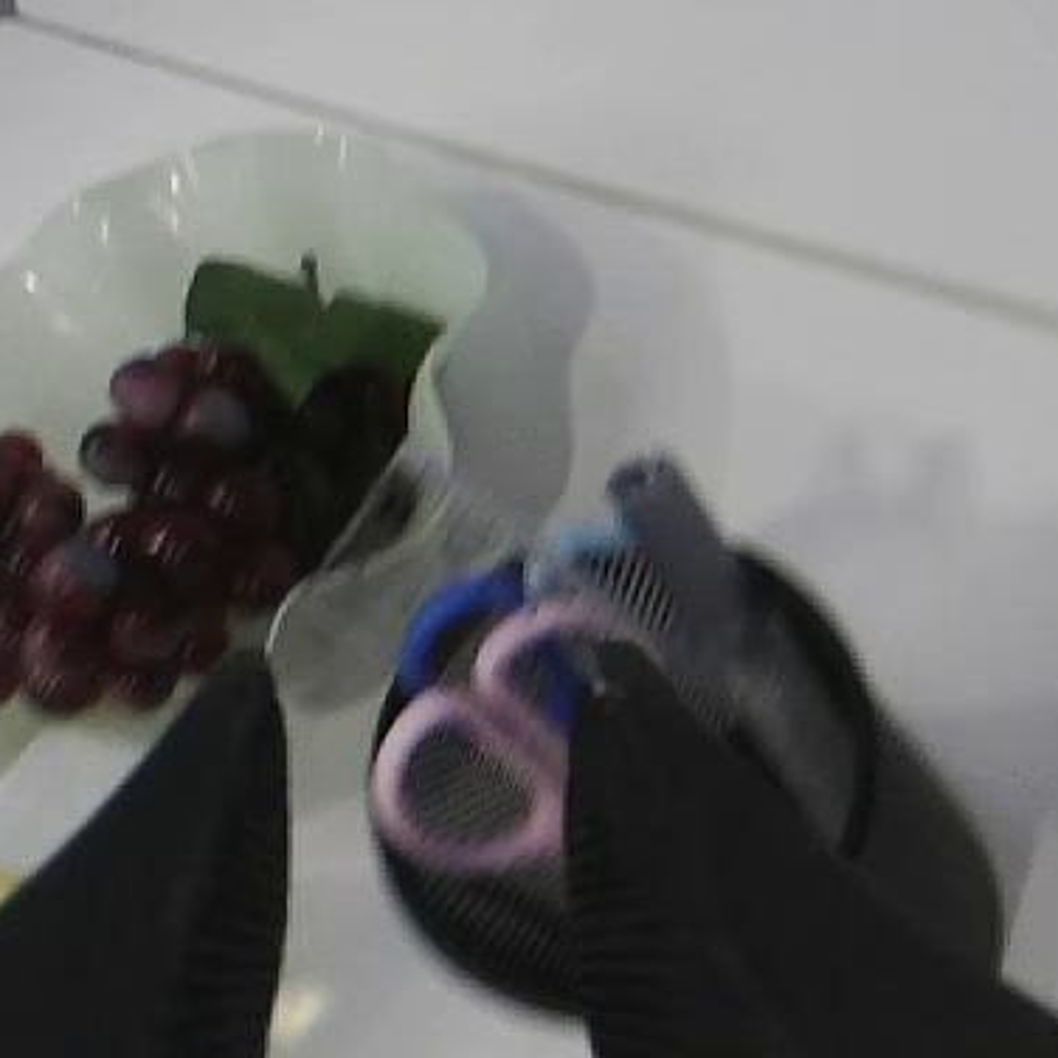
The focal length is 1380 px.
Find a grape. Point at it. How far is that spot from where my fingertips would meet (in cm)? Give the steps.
Where the fingertips would meet: pixel (417, 688), depth ≈ 12.1 cm
Grape: pixel (147, 392), depth ≈ 33.8 cm
Ahead = object depth − fingertip depth = 33.8 − 12.1 = 21.7 cm
Right of the fingertips ≈ -6.8 cm
Down from the fingertips ≈ -2.7 cm
Straight-line distance = √(ahead² + right² + down²) = √(21.7² + (-6.8)² + (-2.7)²) = 22.9 cm
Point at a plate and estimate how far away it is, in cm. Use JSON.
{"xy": [91, 294], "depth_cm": 47.1}
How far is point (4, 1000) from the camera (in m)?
0.07
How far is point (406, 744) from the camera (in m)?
0.22
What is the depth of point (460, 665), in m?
0.22
